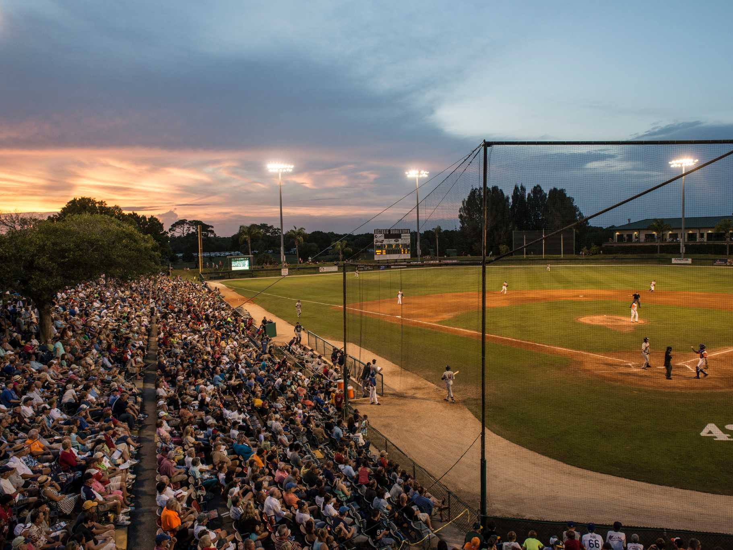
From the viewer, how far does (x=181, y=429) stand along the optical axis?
1177cm

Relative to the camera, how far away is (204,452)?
36.7 ft

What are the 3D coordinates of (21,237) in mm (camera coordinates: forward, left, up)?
(17532, 12396, 1339)

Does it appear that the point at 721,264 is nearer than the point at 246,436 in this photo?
No

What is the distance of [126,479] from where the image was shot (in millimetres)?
9412

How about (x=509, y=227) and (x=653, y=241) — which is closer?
(x=509, y=227)

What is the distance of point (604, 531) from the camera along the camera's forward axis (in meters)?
8.88

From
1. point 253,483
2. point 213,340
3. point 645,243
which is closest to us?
point 253,483

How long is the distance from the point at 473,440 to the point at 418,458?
211 centimetres

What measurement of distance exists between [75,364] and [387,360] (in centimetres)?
1394

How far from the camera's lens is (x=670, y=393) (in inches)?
706

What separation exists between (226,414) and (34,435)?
4207 mm

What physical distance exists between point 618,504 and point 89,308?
26464 mm

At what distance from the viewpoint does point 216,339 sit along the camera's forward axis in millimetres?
21759

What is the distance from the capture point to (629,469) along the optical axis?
41.4 feet

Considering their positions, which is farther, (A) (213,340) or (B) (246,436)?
(A) (213,340)

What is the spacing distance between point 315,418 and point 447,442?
13.3 feet

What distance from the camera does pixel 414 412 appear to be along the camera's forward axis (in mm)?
17169

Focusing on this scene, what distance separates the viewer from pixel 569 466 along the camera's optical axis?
42.3ft

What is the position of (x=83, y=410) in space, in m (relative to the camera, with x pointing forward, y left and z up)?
(11.84, 6.86, -3.29)

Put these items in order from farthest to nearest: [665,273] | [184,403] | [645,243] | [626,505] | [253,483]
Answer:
[665,273], [645,243], [184,403], [626,505], [253,483]

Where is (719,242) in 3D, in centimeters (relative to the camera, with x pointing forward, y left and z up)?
(1776, -1290, 120)

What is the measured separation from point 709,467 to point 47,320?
2217 cm
